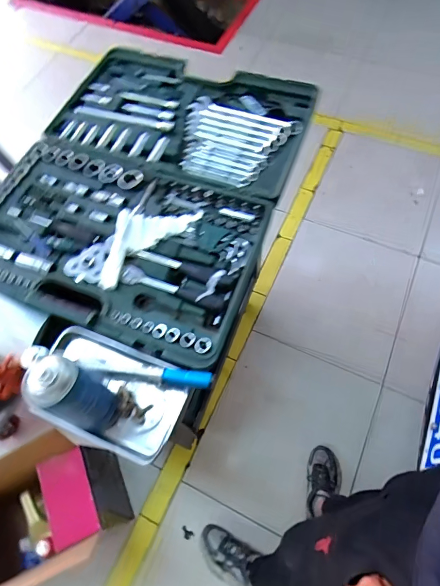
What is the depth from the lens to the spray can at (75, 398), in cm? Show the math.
Opposite edges: (25, 371), (119, 414)
Real size parallel to the image plane ≈ 13.7 cm
Size in pixels = √((119 − 25)² + (414 − 371)²) = 103 px
Focal length ≈ 370 px
Distance from the camera = focal length × real size ÷ size in pixels = 370 × 13.7 ÷ 103 = 49.2 cm
